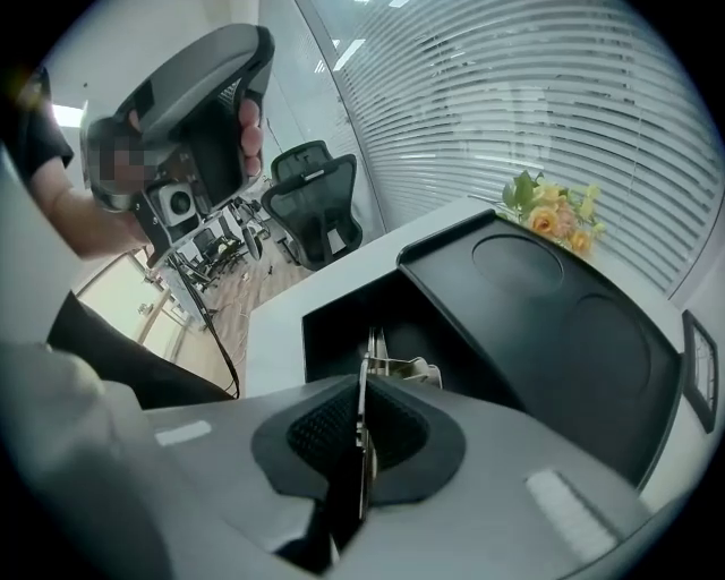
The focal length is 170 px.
Prompt: Is the surface at x=368, y=203 further back in the scene than the office chair at x=321, y=198? Answer yes or no. Write "can't see it" for anything that's not in the picture.
Response: yes

Prompt: Please give distance of the surface at x=228, y=249 from the surface at x=485, y=265.
Response: ~208.6in

